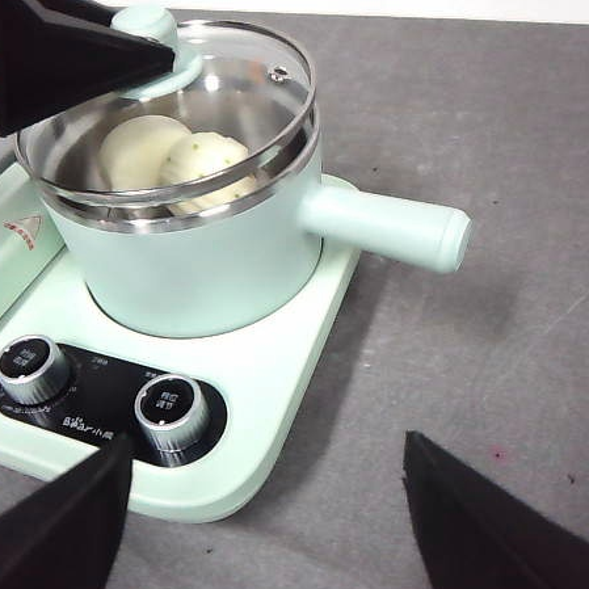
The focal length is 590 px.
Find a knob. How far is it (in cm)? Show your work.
Location: (32, 366)
Edges: (12, 342), (52, 396)
Size in the image = √((52 − 12)² + (396 − 342)²) = 67 px
Physical size ≈ 3.6 cm
Depth = focal length × physical size ÷ size in the image = 590 × 3.6 ÷ 67 = 31.7 cm
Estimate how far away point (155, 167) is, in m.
0.341
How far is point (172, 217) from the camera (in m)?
0.272
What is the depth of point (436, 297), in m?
0.407
